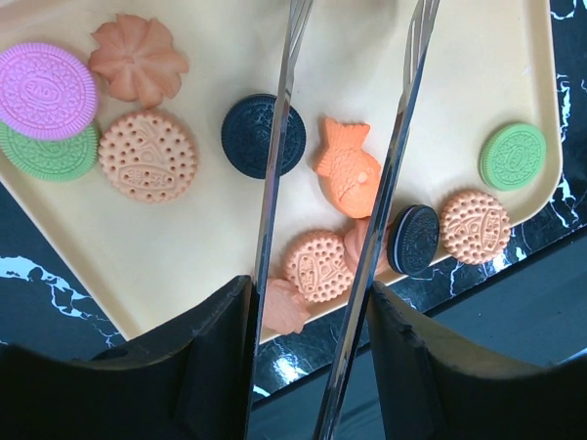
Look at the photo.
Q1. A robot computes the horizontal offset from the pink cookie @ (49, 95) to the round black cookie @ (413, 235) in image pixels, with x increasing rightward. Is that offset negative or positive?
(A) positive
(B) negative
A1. (A) positive

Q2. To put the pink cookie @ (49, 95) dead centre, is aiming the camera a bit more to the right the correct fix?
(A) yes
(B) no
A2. (B) no

